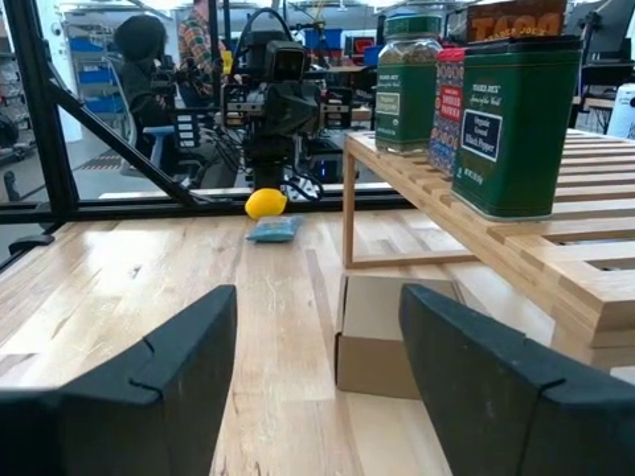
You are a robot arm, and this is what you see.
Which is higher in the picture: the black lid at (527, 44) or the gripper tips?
the black lid at (527, 44)
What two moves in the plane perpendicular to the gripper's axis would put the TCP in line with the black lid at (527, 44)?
right by 9.4 centimeters; up by 7.0 centimeters
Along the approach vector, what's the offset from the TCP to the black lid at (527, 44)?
10.3 centimeters
